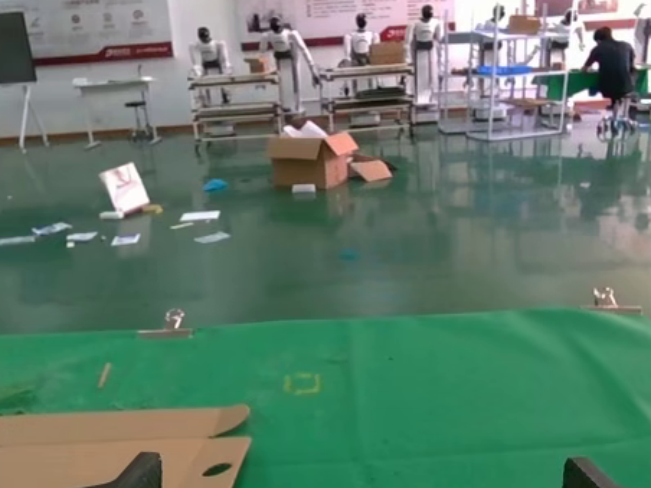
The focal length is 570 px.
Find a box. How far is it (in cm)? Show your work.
Position in the image: (301, 160)
Opposite edges: (273, 164), (348, 159)
Apparent size = sqrt((348 - 273)^2 + (164 - 159)^2) = 75 px
Physical size ≈ 60.8 cm
Distance = focal length * physical size / apparent size = 570 * 60.8 / 75 = 462.1 cm
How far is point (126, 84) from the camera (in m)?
6.473
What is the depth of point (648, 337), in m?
0.673
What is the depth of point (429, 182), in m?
4.829
